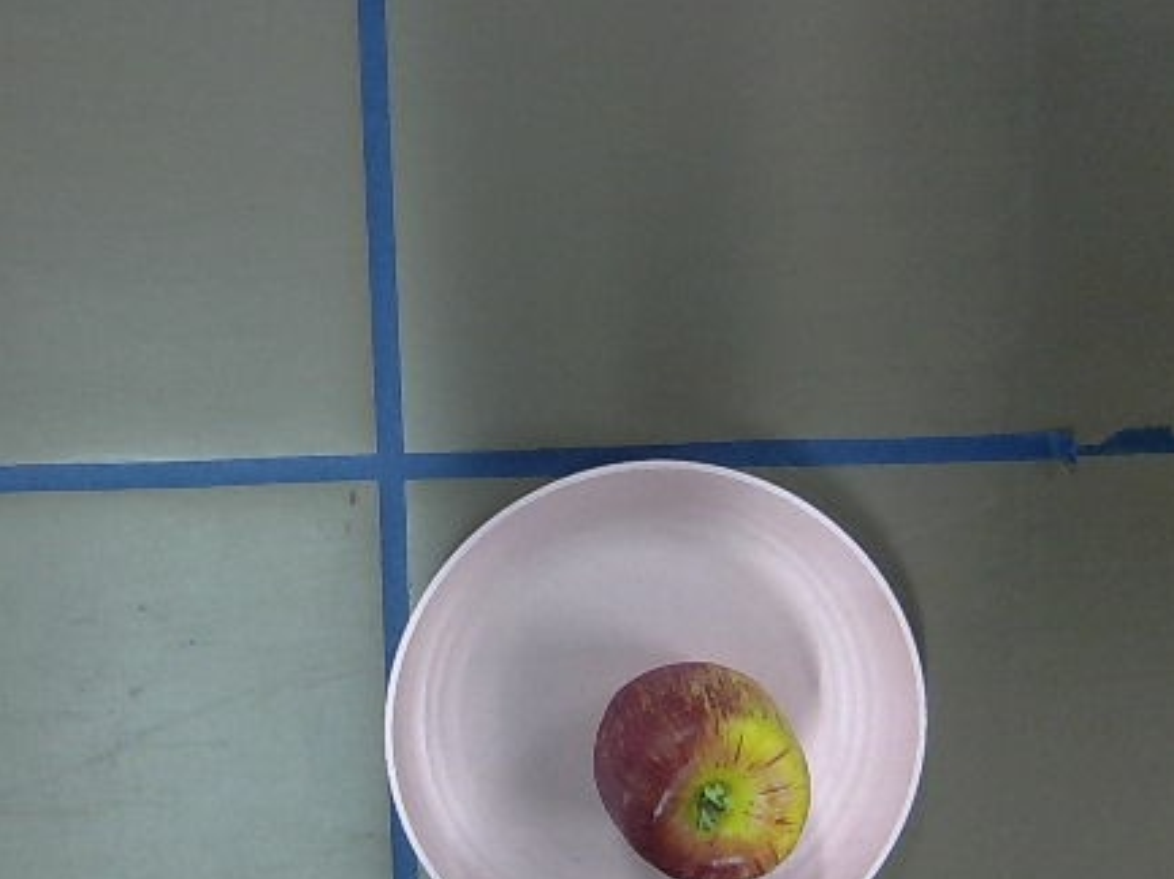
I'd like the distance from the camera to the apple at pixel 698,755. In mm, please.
411
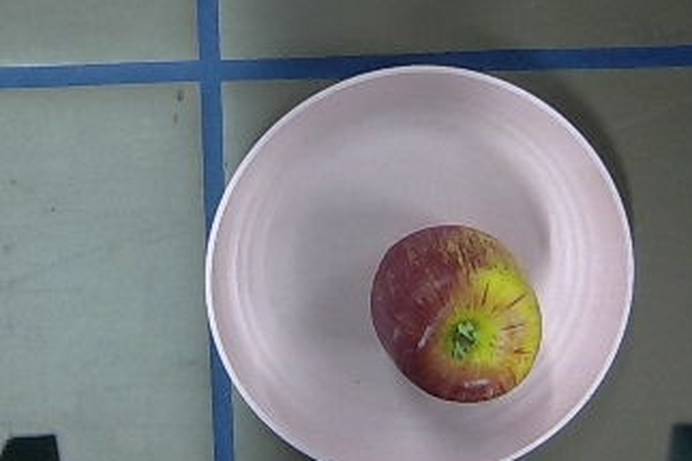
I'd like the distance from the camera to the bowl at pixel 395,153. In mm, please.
469
